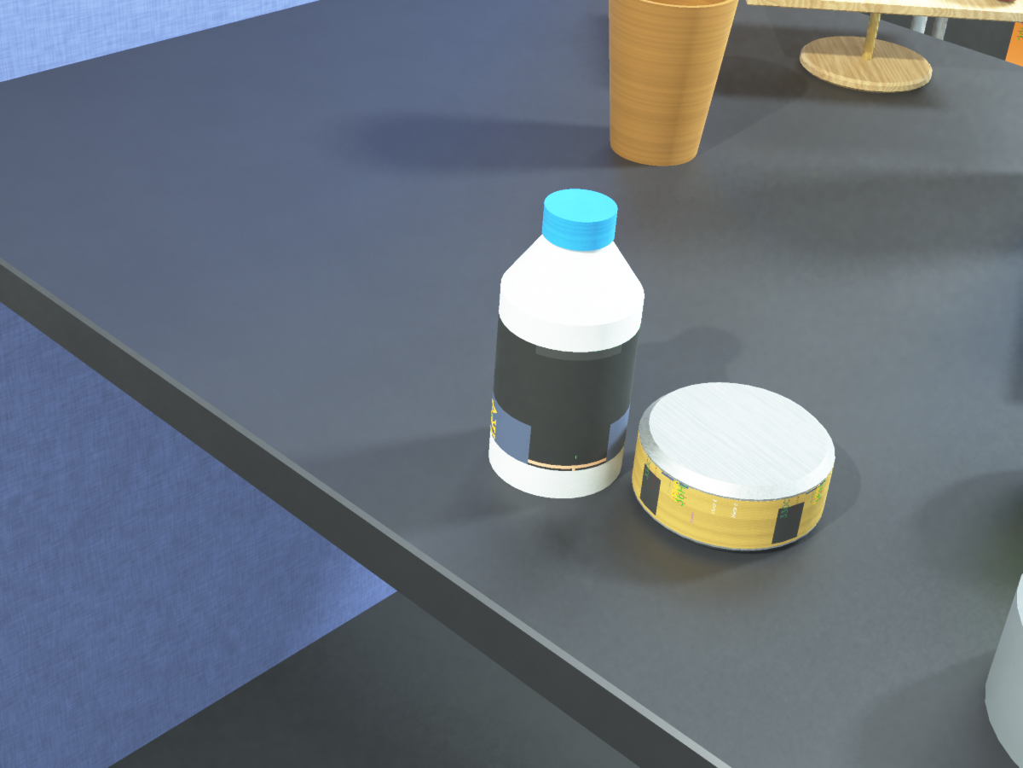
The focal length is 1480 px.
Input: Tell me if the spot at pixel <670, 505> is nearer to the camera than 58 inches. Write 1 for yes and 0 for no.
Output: 1
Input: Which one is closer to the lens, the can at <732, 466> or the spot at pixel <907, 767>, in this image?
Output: spot at pixel <907, 767>
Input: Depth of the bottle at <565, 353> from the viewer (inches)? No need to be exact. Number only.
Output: 24
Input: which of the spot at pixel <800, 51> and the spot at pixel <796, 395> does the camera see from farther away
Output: spot at pixel <800, 51>
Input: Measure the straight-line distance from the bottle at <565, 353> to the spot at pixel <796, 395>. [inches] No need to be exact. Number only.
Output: 7
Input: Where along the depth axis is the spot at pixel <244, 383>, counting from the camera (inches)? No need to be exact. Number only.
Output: 28
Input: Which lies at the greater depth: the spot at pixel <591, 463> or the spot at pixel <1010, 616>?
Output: spot at pixel <591, 463>
